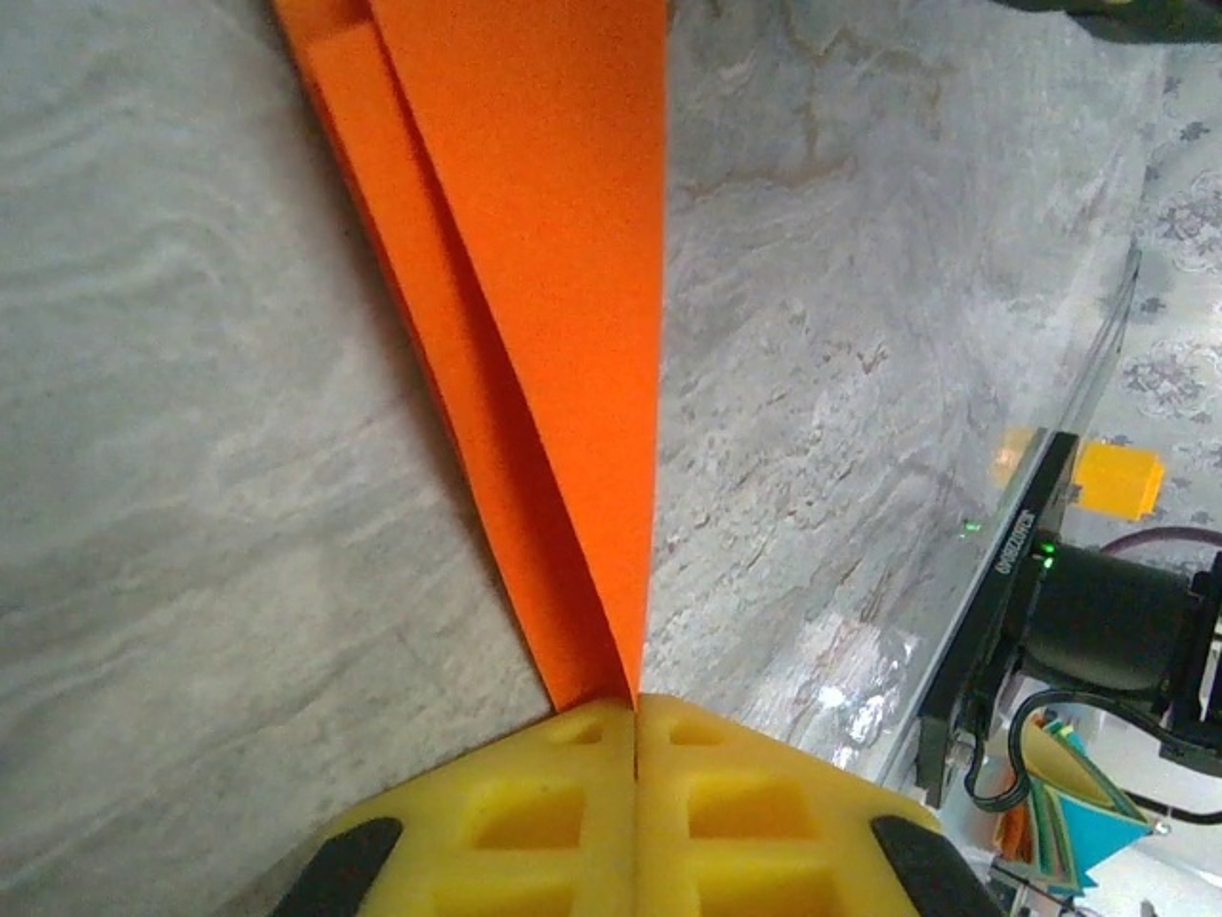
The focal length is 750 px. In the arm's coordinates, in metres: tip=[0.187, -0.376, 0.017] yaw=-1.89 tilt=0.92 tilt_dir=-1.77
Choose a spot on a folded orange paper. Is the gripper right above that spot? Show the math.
Folded orange paper: at (556, 289)
Spot straight below the gripper: (599, 724)
Gap right in the image ≈ -0.009 m
Gap up in the image ≈ 0.056 m
Image right, in the arm's axes = (cos(yaw), sin(yaw)) = (cos(-1.89), sin(-1.89)) = (-0.314, -0.949)
Image up, in the arm's axes = (-sin(yaw), cos(yaw)) = (0.949, -0.314)
Move = gap right · image right + gap up · image up = -0.009 · (-0.314, -0.949) + 0.056 · (0.949, -0.314) = (0.056, -0.009) m
Target = tip + move = (0.187, -0.376) + (0.056, -0.009) = (0.243, -0.385) m
Distance to move = √(0.056² + (-0.009)²) = 0.057 m
Lined up (within 0.02 m)? 0.057 ≥ 0.02, so no
